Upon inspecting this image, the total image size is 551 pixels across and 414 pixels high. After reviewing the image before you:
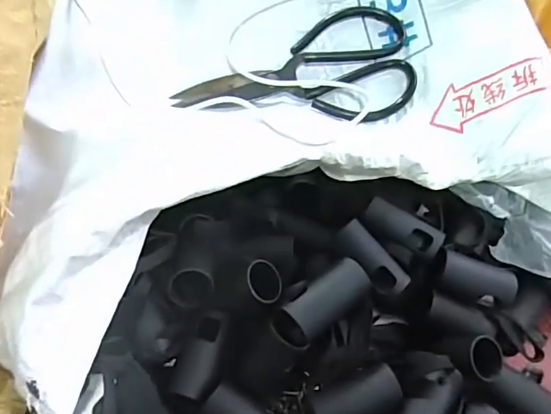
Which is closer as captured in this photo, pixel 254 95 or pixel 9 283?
pixel 9 283

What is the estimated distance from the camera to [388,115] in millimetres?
429

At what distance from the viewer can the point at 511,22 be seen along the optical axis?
1.400ft

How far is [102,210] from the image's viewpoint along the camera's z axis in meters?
0.32

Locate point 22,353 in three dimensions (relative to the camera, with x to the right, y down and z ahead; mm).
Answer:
(-148, 85, 297)

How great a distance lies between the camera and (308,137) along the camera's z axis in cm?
41.1

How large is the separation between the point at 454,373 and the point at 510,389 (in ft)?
0.21

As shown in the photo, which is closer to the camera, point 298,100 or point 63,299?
point 63,299

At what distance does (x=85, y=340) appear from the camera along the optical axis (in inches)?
12.36

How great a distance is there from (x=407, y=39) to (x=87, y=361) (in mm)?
354

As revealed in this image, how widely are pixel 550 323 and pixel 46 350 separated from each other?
1.320ft

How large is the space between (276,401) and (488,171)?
239mm

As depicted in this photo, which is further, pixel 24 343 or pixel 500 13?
pixel 500 13

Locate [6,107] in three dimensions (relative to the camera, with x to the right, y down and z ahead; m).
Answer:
(-0.138, -0.051, 0.260)

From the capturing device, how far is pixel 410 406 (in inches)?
13.54

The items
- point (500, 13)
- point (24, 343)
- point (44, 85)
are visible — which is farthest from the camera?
point (500, 13)

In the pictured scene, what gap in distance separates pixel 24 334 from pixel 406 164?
28.2 cm

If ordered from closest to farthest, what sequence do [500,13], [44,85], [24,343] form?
1. [24,343]
2. [44,85]
3. [500,13]

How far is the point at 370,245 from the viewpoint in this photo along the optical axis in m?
0.36

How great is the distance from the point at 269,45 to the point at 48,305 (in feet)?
0.89

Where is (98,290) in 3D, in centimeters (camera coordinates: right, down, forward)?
(-11.2, 5.3, 32.1)

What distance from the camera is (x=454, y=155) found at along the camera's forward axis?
410 millimetres

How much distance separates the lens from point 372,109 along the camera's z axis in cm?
43.2
